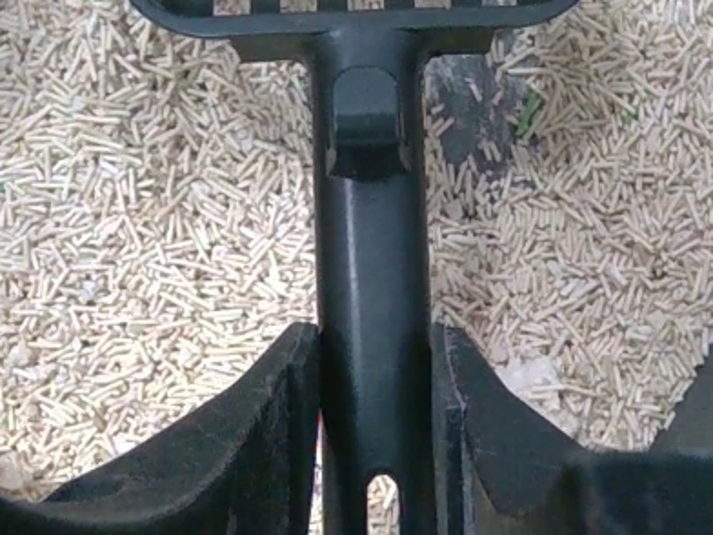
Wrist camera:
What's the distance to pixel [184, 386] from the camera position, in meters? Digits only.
0.20
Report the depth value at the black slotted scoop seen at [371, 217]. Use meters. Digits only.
0.14
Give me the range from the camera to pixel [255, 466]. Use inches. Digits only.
4
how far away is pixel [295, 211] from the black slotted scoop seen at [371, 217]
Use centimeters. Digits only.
6
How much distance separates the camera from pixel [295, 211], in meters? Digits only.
0.20
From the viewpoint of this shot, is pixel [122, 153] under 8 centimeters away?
no
